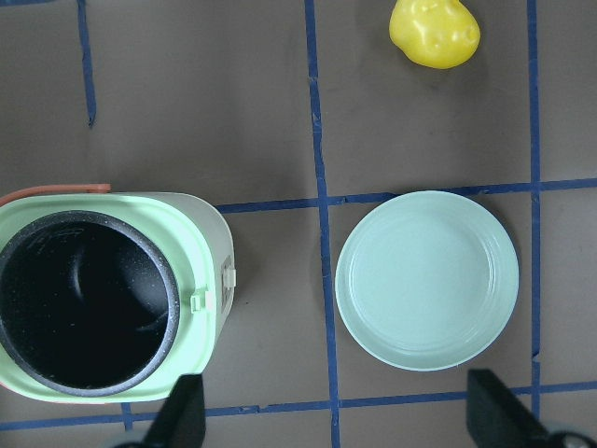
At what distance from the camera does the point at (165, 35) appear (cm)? Its depth is about 45.9 centimetres.
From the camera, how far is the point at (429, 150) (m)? 0.472 metres or so.
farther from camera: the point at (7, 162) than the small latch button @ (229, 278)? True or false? True
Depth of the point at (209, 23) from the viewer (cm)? It's roughly 45.7 centimetres from the lens.
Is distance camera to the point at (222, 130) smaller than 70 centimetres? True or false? True
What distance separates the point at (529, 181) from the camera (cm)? About 47.6 centimetres from the camera.
